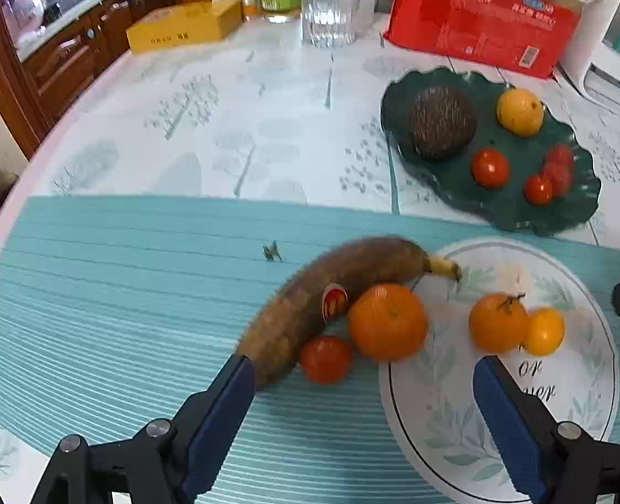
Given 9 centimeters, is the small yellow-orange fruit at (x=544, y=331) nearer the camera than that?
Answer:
no
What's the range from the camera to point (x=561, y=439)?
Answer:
approximately 5.7 centimeters
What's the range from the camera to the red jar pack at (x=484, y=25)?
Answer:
approximately 35.2 centimeters
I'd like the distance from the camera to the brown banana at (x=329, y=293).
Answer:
approximately 18.9 centimeters
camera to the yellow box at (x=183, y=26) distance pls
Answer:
approximately 42.5 centimeters
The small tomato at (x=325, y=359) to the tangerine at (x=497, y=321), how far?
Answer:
approximately 10.5 centimeters
